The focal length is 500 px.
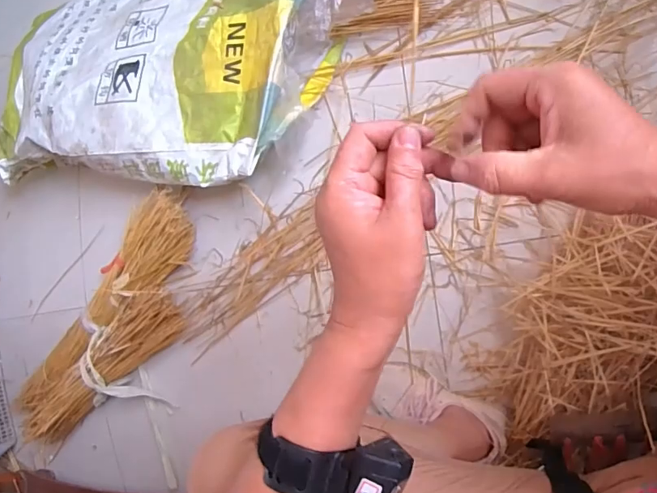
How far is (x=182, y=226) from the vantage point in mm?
845

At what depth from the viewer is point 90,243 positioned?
1.048 m

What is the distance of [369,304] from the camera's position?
0.278 metres

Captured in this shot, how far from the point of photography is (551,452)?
47.0 cm

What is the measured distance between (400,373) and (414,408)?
61 mm

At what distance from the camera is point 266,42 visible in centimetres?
73.5

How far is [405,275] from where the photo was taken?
272 mm

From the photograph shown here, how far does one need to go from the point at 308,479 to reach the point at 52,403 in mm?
947

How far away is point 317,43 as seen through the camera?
75.7 cm

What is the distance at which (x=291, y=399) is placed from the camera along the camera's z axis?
0.300 m

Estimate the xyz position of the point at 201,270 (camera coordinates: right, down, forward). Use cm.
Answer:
(-23.1, 4.1, 88.3)

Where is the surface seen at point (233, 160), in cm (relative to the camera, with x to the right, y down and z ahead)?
(-15.0, -13.1, 75.8)

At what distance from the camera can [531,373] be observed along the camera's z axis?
1.976 ft

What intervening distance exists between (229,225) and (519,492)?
0.646m

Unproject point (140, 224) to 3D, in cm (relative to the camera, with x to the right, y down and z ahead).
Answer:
(-34.5, -4.0, 86.4)
